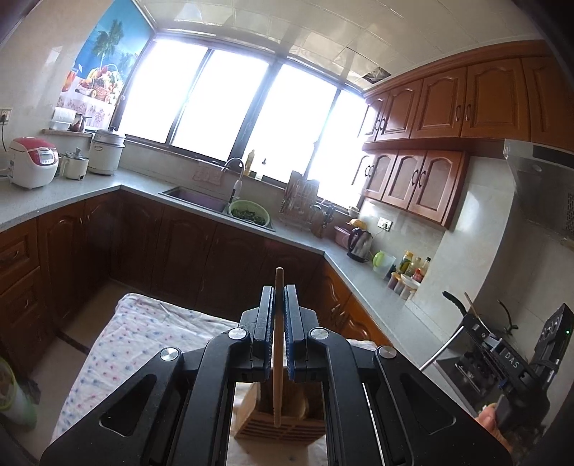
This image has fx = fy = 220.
Prompt: Point [417, 238] and point [387, 206]: which is further from the camera?
Response: Probably point [387, 206].

Prompt: camera to point [359, 323] distance pls
Answer in m. Round it.
Response: It's about 0.9 m away.

Prompt: Ranking point [354, 52] and point [326, 171] by distance from the camera, which comes out farther?
Response: It's point [326, 171].

Prompt: How far away does point [176, 112] sit from the point where this was shot? Answer in m. Round it.
Response: 1.7 m.

Prompt: Camera-to-point [215, 98] range? Answer in m. Round it.
Response: It's about 1.7 m away.

